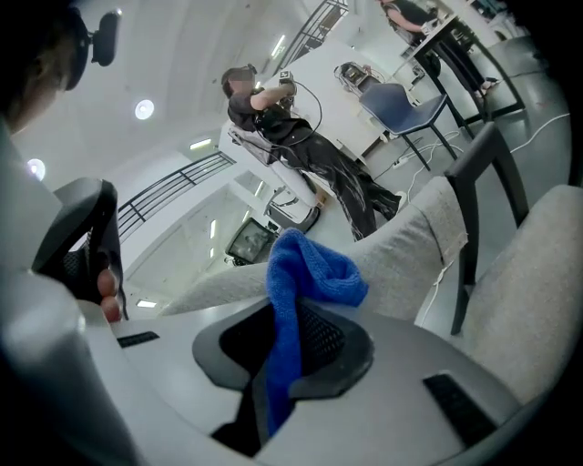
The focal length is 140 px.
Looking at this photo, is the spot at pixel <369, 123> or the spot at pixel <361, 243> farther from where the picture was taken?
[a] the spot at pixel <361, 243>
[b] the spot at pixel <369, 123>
b
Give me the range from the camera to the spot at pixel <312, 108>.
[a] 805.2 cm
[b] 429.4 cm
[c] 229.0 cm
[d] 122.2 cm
c
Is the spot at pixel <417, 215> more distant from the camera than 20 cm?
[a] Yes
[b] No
b
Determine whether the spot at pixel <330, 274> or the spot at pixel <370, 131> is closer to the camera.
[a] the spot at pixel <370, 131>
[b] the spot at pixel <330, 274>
b
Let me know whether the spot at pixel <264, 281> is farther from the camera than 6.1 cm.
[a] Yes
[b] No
a
